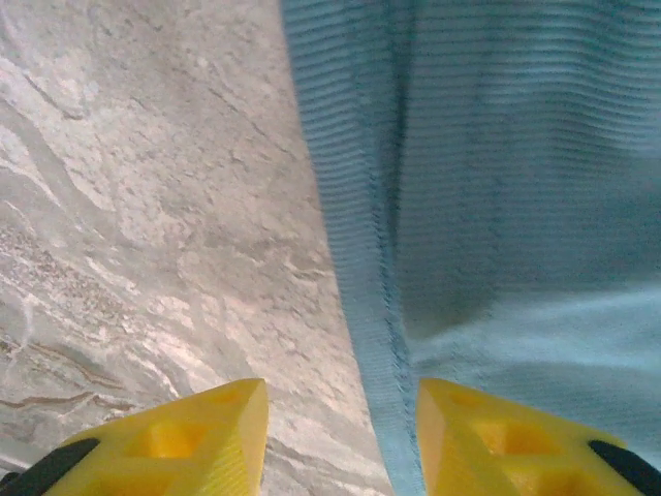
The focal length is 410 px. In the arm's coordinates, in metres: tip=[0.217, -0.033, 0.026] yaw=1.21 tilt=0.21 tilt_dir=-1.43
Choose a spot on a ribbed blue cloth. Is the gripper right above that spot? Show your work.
Ribbed blue cloth: pixel (482, 134)
Where the gripper would land: (353, 347)
Offset right in the image ~ 0.023 m
Offset up in the image ~ 0.057 m
Image right, in the arm's axes = (cos(yaw), sin(yaw)) = (cos(1.21), sin(1.21)) = (0.353, 0.936)
Image up, in the arm's axes = (-sin(yaw), cos(yaw)) = (-0.936, 0.353)
Move = offset right * image right + offset up * image up = 0.023 * (0.353, 0.936) + 0.057 * (-0.936, 0.353) = (-0.045, 0.042) m
New position = tip + move = (0.217, -0.033) + (-0.045, 0.042) = (0.172, 0.009) m
Distance to move = sqrt((-0.045)**2 + 0.042**2) = 0.062 m
Lined up (within 0.02 m)? 0.062 >= 0.02, so no
